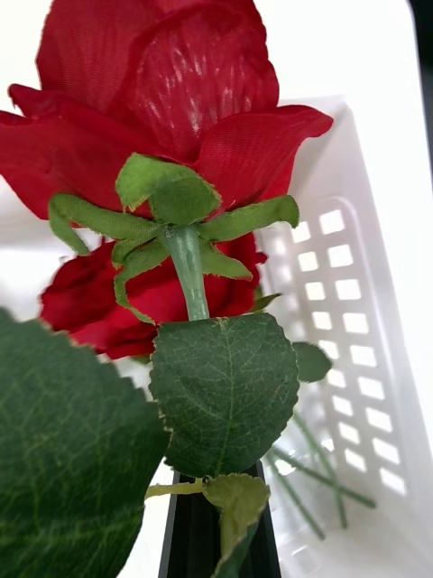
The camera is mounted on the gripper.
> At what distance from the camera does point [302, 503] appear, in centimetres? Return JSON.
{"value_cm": 30.9}
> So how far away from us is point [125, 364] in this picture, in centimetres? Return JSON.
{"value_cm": 26.6}
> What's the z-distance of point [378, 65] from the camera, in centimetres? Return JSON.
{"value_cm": 34.5}
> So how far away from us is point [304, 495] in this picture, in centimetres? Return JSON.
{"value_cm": 31.1}
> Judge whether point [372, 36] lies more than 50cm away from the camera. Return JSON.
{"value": false}
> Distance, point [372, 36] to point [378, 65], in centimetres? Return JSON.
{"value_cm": 2.8}
